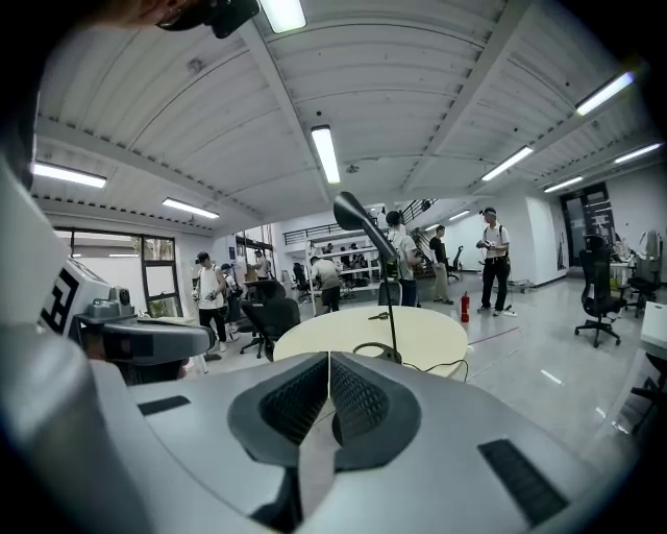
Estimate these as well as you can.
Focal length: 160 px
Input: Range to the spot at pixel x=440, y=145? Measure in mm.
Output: 1652 mm
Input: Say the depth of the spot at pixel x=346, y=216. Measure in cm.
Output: 54.6 cm
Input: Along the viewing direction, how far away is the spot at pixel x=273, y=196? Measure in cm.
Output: 324.1 cm
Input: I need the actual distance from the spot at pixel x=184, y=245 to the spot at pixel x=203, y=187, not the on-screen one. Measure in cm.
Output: 242.0 cm
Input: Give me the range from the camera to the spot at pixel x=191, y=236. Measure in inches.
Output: 146.0 in
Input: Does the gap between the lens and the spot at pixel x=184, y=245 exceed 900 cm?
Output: no
